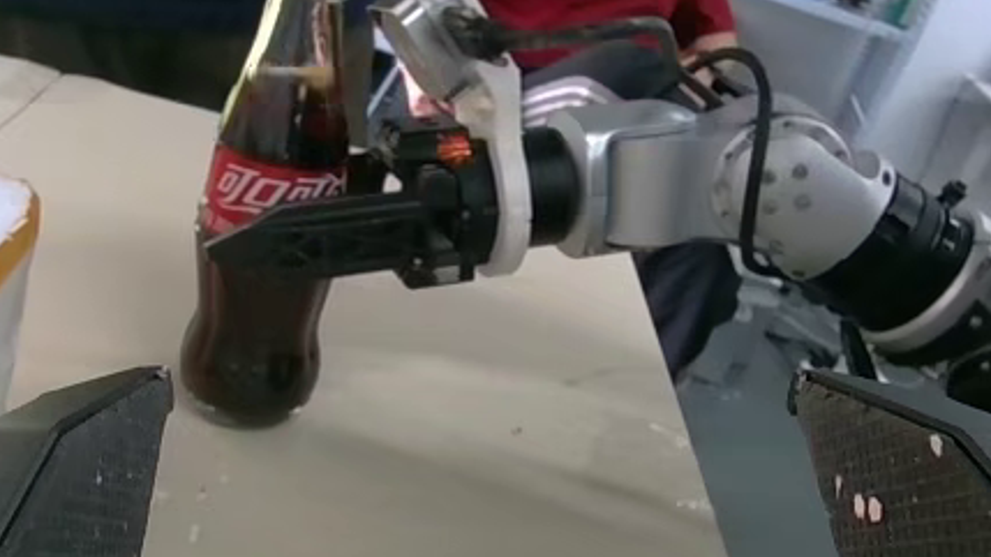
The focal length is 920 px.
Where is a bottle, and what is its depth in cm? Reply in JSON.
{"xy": [248, 359], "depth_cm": 36.1}
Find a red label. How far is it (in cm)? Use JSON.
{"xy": [243, 188], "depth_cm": 33.1}
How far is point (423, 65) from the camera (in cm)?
37.9
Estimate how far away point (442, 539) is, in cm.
34.7
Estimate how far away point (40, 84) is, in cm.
68.2
